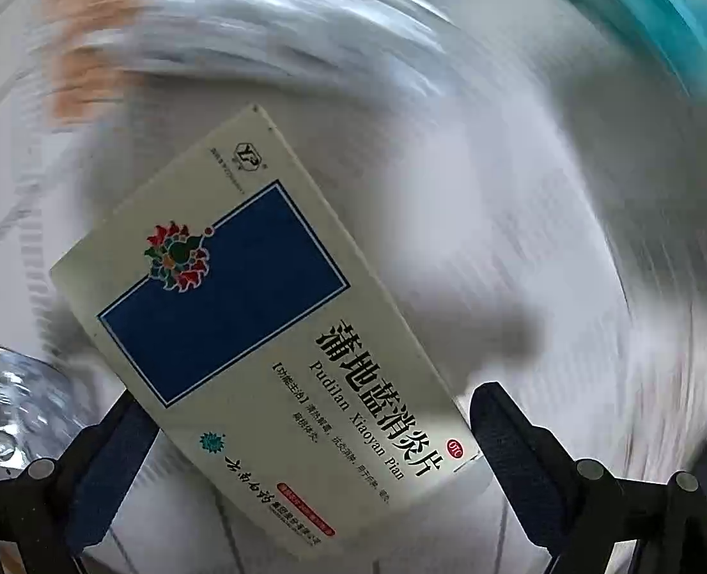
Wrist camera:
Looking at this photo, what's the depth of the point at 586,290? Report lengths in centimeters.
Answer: 12.1cm or so.
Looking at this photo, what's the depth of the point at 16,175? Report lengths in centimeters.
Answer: 8.8cm or so.
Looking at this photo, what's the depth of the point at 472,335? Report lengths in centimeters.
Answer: 11.6cm or so.
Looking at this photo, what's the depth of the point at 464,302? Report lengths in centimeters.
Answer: 11.5cm or so.
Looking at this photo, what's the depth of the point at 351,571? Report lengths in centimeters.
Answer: 11.8cm or so.
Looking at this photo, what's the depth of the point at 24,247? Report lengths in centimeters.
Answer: 9.1cm or so.
